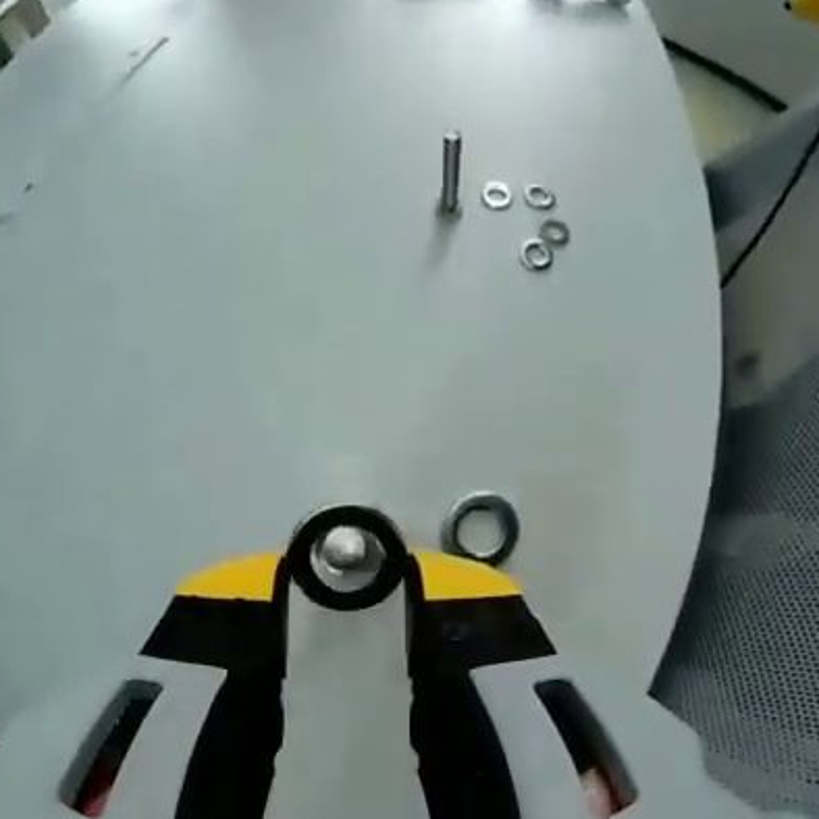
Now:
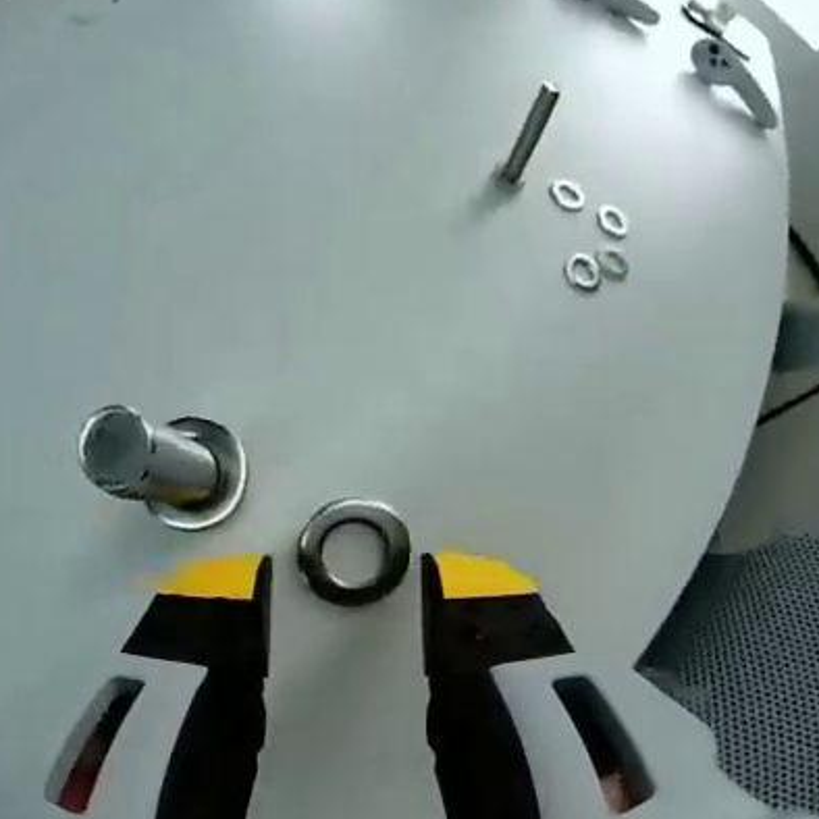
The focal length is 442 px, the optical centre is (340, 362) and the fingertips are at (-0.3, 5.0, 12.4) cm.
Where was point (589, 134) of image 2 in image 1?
[487, 124]
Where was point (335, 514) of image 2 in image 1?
[461, 506]
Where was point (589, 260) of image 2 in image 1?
[537, 242]
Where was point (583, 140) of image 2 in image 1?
[486, 138]
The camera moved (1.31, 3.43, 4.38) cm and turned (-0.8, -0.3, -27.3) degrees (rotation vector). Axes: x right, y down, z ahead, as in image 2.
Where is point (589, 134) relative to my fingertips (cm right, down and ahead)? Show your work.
In image 1: (487, 124)
Lens distortion: too large to triangulate
Estimated depth ≈ 21.1 cm
Right of the camera ≈ 15.1 cm
Down from the camera ≈ -13.9 cm
Offset = (right, down, depth) - fingertips = (15.1, -13.9, 21.1) - (-0.3, 5.0, 12.4) = (15.4, -18.9, 8.7) cm
Is that point where the fingertips would close? no
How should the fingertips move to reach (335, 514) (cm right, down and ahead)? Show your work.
In image 1: (461, 506)
Lens distortion: too large to triangulate
Estimated depth ≈ 13.6 cm
Right of the camera ≈ -0.2 cm
Down from the camera ≈ 4.9 cm
Offset = (right, down, depth) - fingertips = (-0.2, 4.9, 13.6) - (-0.3, 5.0, 12.4) = (0.1, -0.1, 1.2) cm
Is that point where the fingertips would close? maybe
